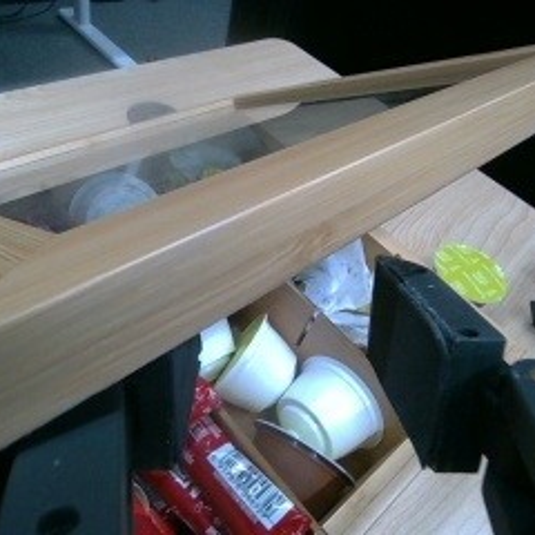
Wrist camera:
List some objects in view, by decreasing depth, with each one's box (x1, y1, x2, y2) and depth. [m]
- green round lid: [435, 243, 508, 305]; 0.330 m
- clear plastic wrapper: [294, 241, 372, 348]; 0.256 m
- red snack packet: [140, 466, 223, 535]; 0.183 m
- red snack packet: [183, 415, 310, 535]; 0.171 m

